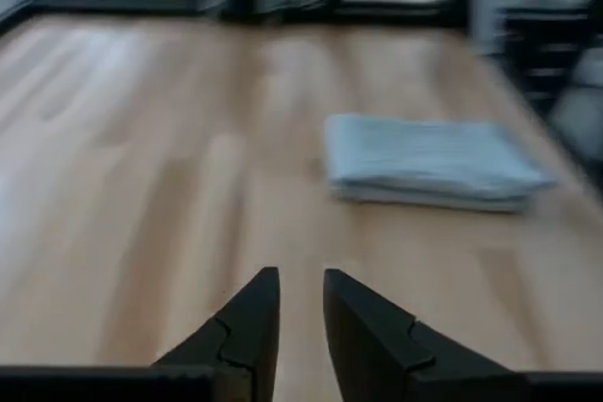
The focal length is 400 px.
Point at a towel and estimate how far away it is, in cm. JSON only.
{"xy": [429, 160], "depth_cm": 36.1}
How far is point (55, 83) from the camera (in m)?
0.509
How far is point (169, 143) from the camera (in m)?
0.414
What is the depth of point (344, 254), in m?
0.308
